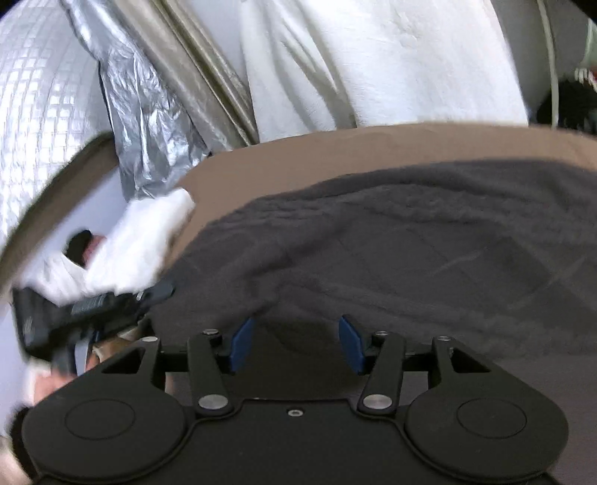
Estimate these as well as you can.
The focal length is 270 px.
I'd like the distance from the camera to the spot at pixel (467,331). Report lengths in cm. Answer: 18.9 cm
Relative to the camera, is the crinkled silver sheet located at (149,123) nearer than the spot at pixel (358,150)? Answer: no
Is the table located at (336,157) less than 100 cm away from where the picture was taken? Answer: yes
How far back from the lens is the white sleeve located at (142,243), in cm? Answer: 47.7 cm
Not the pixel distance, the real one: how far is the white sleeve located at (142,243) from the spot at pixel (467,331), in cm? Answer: 53.5 cm
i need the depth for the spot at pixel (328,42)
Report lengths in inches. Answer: 22.7 in
